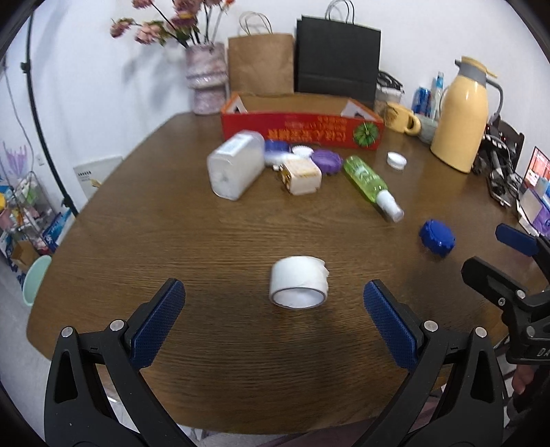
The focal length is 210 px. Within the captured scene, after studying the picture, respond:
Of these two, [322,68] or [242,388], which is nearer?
[242,388]

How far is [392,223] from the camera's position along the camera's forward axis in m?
0.241

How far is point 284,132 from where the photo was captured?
37.3 cm

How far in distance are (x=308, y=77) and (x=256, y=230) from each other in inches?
20.51

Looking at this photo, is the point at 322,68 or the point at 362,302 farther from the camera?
the point at 322,68

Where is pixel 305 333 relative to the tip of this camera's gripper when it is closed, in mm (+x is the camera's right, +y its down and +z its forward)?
(26, 57, 19)

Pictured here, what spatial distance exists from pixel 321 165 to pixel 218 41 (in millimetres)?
593

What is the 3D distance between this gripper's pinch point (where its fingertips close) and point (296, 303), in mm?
48

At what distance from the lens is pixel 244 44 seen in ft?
1.589

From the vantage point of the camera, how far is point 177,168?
1.102 ft

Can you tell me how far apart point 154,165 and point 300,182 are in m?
0.277

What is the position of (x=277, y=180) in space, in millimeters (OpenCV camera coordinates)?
(6, -54, 302)

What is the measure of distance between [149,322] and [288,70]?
0.681 meters

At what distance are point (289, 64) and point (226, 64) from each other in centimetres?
19.5

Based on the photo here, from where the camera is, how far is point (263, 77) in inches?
21.42

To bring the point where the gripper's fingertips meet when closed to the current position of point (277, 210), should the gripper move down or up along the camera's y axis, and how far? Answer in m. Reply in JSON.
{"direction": "up", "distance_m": 0.043}

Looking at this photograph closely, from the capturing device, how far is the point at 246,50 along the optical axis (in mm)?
495

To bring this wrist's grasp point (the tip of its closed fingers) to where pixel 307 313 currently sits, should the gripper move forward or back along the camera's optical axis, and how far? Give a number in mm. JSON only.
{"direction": "forward", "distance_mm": 32}

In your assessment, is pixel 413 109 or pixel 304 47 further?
pixel 413 109

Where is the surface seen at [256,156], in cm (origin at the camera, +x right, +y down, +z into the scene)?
(-2.3, -8.3, 27.8)

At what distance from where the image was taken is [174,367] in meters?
0.122

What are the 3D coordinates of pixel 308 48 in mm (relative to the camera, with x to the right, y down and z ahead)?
(101, -479, 452)

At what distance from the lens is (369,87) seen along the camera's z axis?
0.516m

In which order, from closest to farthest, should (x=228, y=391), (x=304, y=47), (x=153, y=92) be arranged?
(x=228, y=391) → (x=304, y=47) → (x=153, y=92)

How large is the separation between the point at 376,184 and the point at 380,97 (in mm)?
498

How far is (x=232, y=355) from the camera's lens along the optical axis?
13.5 cm

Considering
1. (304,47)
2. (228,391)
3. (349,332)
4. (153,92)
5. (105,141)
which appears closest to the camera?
(228,391)
